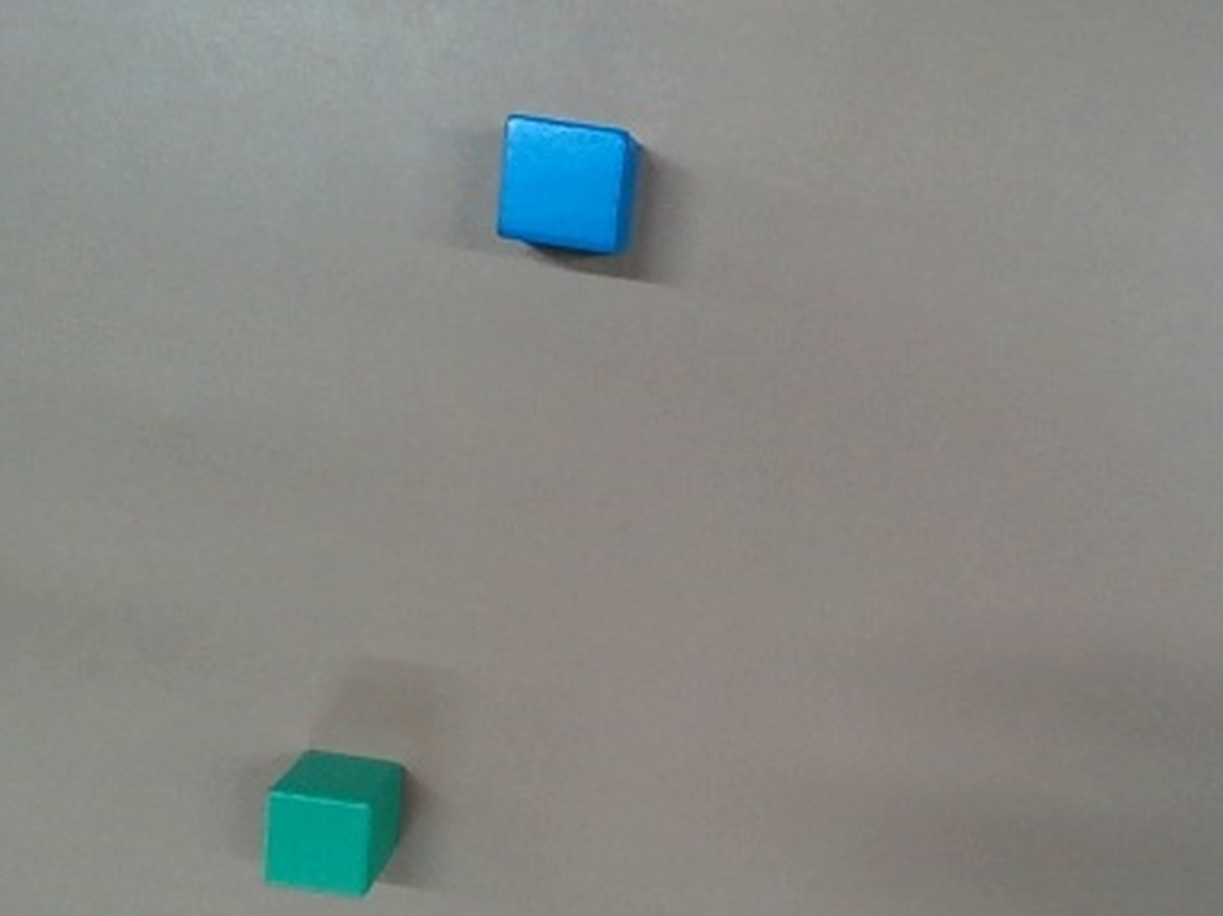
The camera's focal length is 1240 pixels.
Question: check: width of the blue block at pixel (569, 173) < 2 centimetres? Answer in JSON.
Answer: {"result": false}

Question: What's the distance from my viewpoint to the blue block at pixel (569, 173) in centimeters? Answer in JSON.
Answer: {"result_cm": 51.1}

